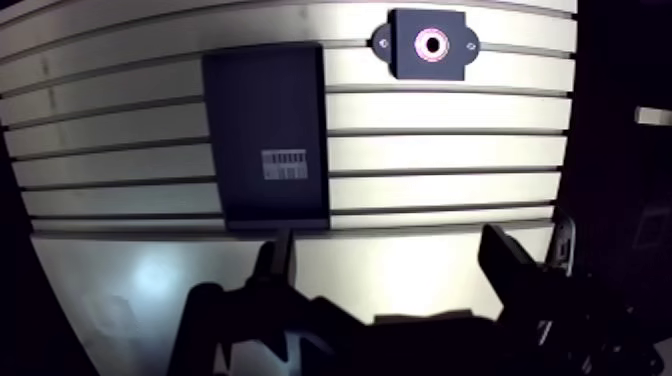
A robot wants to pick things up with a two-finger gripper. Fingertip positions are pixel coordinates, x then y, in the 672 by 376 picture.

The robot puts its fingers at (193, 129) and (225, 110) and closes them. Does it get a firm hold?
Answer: No

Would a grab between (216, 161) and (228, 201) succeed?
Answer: No

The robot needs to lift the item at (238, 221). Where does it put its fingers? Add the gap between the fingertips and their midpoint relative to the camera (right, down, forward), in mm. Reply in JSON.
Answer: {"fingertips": [[312, 141], [337, 140]], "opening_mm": 27, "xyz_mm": [3, -56, 419]}

